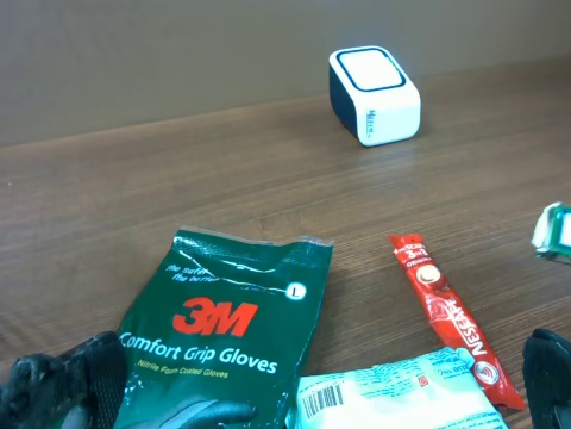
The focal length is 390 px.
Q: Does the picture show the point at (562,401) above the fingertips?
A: No.
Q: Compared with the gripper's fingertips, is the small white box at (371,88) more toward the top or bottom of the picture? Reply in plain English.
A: The small white box at (371,88) is closer to the top edge than the gripper's fingertips.
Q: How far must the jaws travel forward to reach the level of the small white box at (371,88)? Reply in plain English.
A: Moving straight along its axis, the tool tip reaches the level of the small white box at (371,88) after 41.6 centimeters.
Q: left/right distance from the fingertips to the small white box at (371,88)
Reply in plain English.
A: The side-to-side move that centers the gripper on the small white box at (371,88) is 5.3 centimeters right.
